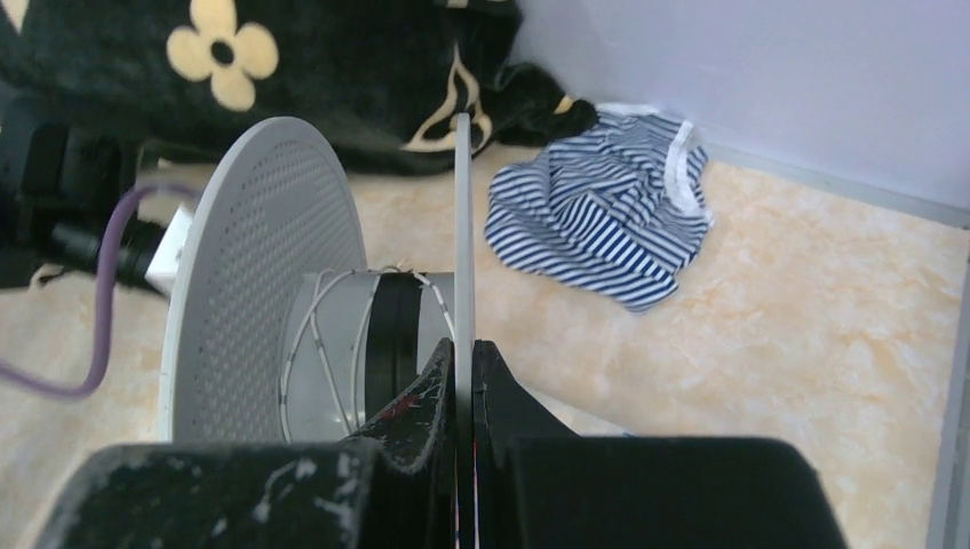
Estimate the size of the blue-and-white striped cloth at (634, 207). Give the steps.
Physical size ≈ 21.7 cm
Endpoints: (513, 163), (706, 233)
Size in the image = sqrt((706 - 513)^2 + (233 - 163)^2) = 205 px
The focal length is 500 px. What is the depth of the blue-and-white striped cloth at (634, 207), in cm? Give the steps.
Distance = focal length * physical size / size in the image = 500 * 21.7 / 205 = 52.9 cm
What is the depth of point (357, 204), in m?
0.60
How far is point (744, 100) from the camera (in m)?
0.53
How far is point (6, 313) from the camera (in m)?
0.61
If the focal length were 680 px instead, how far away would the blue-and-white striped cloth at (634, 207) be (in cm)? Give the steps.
Distance = focal length * physical size / size in the image = 680 * 21.7 / 205 = 72.0 cm
